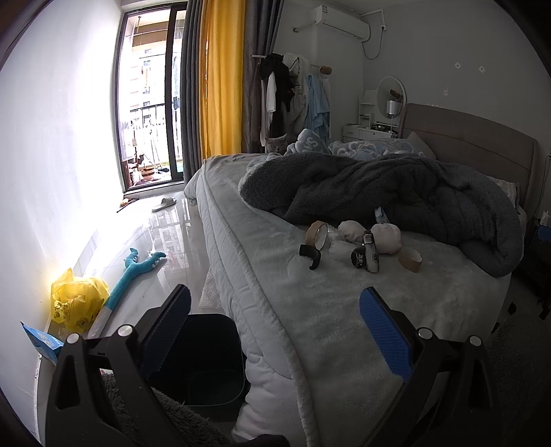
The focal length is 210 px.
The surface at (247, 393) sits 0.272 m from the camera.
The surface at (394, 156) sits 0.601 m from the camera.
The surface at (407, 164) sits 0.479 m from the camera.
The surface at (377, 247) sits 0.376 m from the camera.
